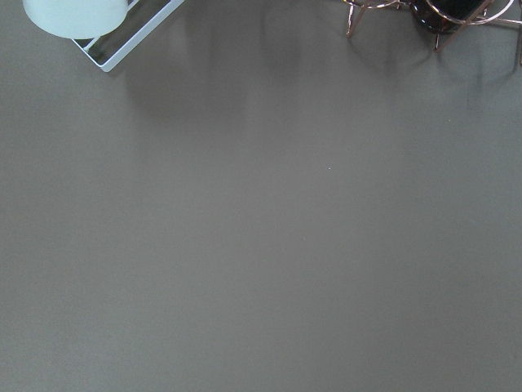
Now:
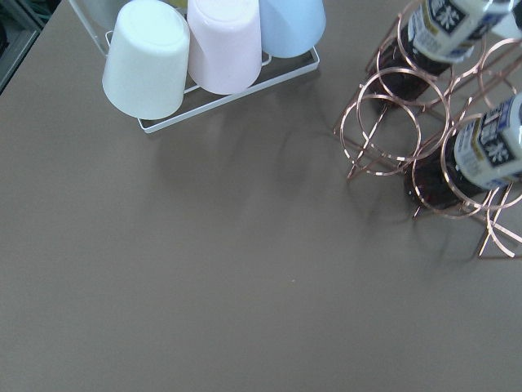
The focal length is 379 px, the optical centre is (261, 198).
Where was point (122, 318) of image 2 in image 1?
[165, 276]
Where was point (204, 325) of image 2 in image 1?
[253, 251]
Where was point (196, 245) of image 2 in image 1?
[210, 172]
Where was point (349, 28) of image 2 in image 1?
out of view
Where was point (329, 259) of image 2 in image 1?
[360, 131]
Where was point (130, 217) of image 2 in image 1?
[128, 170]
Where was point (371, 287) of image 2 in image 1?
[416, 143]
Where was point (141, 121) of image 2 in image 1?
[94, 59]
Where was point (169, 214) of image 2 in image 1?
[168, 150]
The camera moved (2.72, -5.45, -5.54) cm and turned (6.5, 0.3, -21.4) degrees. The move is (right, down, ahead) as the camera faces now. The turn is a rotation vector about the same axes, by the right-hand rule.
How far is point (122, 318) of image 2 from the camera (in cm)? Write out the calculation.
In image 1: (165, 276)
Lens distortion: small
Corrected for the turn = (165, 276) rotated by (-6.5, -0.3, 21.4) degrees = (130, 279)
Disparity in y = 279 - 318 = -39 px
Pixels from centre = 279 - 198 = 81 px
Depth = (focal length * move down - pixels from centre * move ahead) / disparity = (379 * (-5.45) - 81 * (-5.54)) / (-39) = (-2065.55 - (-448.74)) / (-39) = -1616.81 / (-39) = 41.5 cm
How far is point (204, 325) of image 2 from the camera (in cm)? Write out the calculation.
In image 1: (253, 251)
Lens distortion: small
Corrected for the turn = (253, 251) rotated by (-6.5, -0.3, 21.4) degrees = (224, 288)
Disparity in y = 288 - 325 = -37 px
Pixels from centre = 288 - 198 = 90 px
Depth = (focal length * move down - pixels from centre * move ahead) / disparity = (379 * (-5.45) - 90 * (-5.54)) / (-37) = (-2065.55 - (-498.6)) / (-37) = -1566.95 / (-37) = 42.4 cm
